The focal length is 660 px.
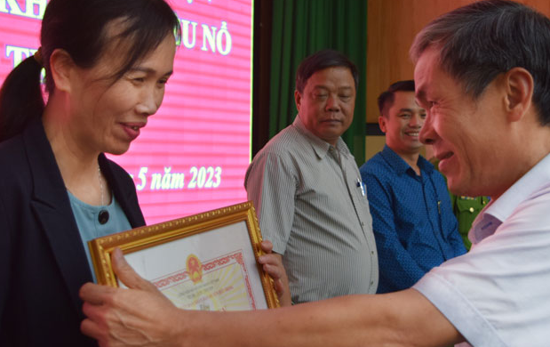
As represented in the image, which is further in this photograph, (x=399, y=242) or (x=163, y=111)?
(x=163, y=111)

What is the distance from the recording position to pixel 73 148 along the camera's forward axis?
3.95 ft

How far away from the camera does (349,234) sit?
2.66 meters

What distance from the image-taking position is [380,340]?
2.93 feet

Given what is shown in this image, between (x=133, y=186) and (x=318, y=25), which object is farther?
(x=318, y=25)

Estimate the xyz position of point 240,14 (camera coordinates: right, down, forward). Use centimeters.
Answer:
(-23, -105, 446)

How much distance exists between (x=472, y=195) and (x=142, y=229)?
57cm

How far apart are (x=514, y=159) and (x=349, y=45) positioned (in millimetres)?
4637

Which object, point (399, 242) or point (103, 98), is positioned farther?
point (399, 242)

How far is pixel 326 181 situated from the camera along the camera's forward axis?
2.66 meters

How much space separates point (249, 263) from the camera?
51.0 inches

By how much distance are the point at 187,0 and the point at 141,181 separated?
1127 mm

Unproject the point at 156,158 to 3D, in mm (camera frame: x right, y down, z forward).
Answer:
(-663, -81, 3724)

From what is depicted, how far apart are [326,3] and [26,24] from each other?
2.84 m

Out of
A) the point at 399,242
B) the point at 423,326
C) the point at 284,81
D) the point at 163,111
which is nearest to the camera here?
the point at 423,326

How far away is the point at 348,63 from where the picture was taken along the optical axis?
3035 millimetres

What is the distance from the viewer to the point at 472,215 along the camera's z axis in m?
3.44

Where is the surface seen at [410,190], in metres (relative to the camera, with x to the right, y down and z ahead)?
(0.61, 0.08, 3.01)

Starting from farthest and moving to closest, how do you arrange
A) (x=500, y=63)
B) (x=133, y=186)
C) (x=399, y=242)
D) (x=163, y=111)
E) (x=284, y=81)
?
1. (x=284, y=81)
2. (x=163, y=111)
3. (x=399, y=242)
4. (x=133, y=186)
5. (x=500, y=63)

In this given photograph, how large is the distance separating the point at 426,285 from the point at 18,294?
611mm

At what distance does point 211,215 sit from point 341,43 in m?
4.49

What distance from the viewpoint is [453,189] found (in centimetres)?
119

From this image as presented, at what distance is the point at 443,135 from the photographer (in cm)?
116
